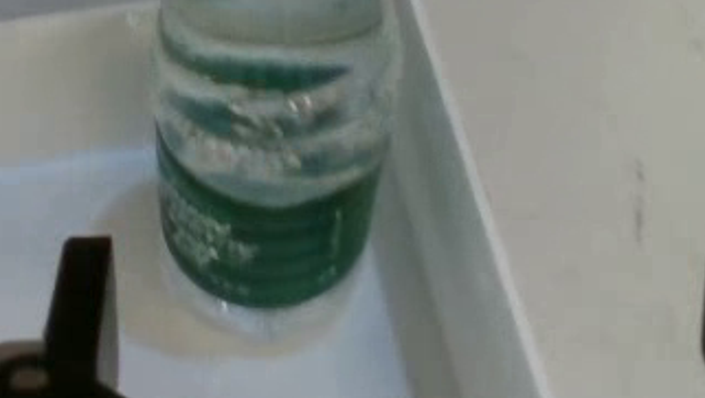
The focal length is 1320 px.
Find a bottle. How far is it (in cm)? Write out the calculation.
Position in the image: (275, 31)
Endpoints: (154, 69), (396, 69)
Size in pixels = 396 - 154 = 242 px
True size ≈ 5.5 cm
Distance = focal length * true size / size in pixels = 1320 * 5.5 / 242 = 30.0 cm
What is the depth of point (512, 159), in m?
0.44
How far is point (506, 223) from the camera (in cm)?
42.3
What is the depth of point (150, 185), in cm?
43.4
